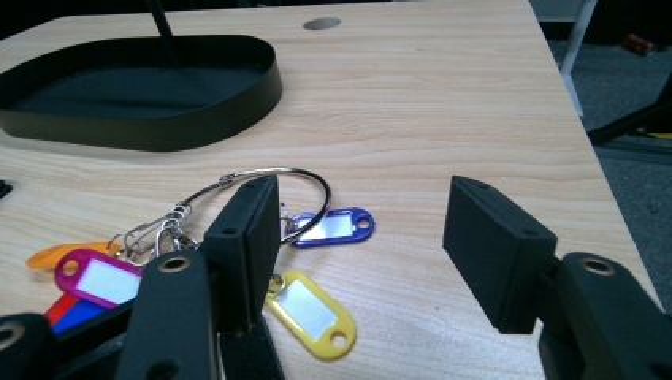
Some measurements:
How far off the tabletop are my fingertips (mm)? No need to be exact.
Roughly 58 millimetres.
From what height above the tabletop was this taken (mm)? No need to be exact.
Roughly 141 millimetres.
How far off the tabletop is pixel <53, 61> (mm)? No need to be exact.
Roughly 21 millimetres.
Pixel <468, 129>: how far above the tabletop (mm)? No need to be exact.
Roughly 0 millimetres.
